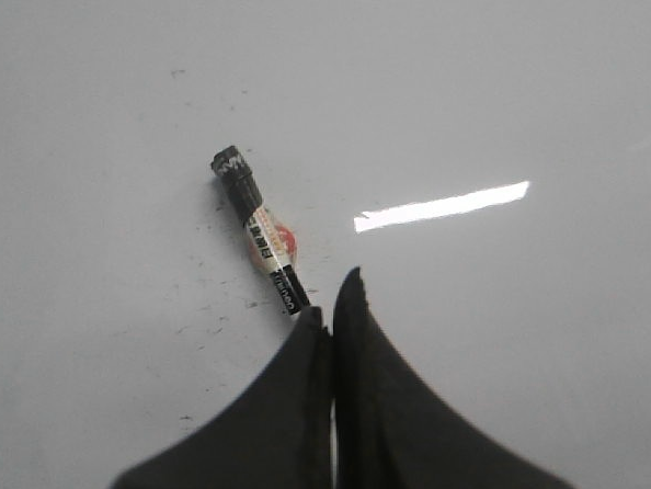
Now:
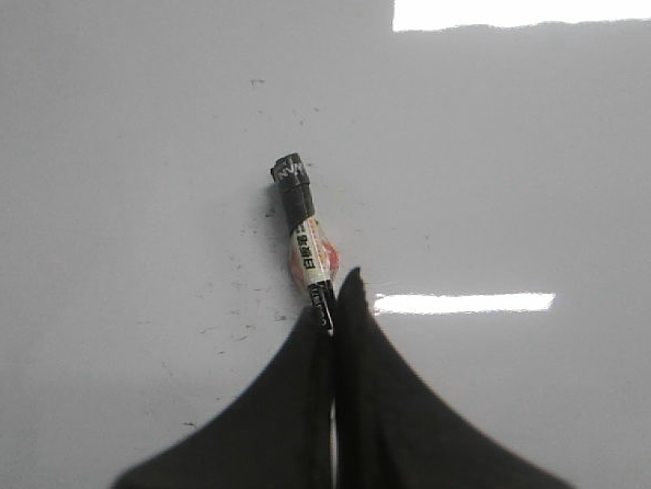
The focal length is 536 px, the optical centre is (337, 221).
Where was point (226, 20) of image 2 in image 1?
[132, 11]
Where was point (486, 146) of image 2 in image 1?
[419, 100]
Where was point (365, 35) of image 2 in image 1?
[280, 3]
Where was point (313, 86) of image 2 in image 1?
[237, 67]
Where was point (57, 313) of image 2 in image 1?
[33, 341]
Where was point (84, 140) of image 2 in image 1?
[16, 166]
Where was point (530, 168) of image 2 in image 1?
[465, 115]
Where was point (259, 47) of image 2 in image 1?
[173, 35]
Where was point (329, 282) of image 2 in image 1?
[290, 266]
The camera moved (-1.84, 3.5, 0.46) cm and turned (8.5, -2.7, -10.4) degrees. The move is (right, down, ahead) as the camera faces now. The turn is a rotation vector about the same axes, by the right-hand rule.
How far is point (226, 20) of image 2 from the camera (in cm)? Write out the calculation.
Match in image 1: (132, 11)
Lens distortion: small
With the camera's turn undone = (132, 11) rotated by (-8.5, 2.7, 10.4) degrees = (201, 72)
Disparity in y = 72 - 20 = 52 px
Pixels from centre = 72 - 221 = -149 px
Depth = (focal length * move down - pixels from centre * move ahead) / disparity = (536 * 3.5 - (-149) * 0.46) / 52 = (1876 - (-68.54)) / 52 = 1944.54 / 52 = 37.4 cm
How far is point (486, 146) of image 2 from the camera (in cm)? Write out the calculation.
Match in image 1: (419, 100)
Lens distortion: small
With the camera's turn undone = (419, 100) rotated by (-8.5, 2.7, 10.4) degrees = (456, 199)
Disparity in y = 199 - 146 = 53 px
Pixels from centre = 199 - 221 = -22 px
Depth = (focal length * move down - pixels from centre * move ahead) / disparity = (536 * 3.5 - (-22) * 0.46) / 53 = (1876 - (-10.12)) / 53 = 1886.12 / 53 = 35.6 cm
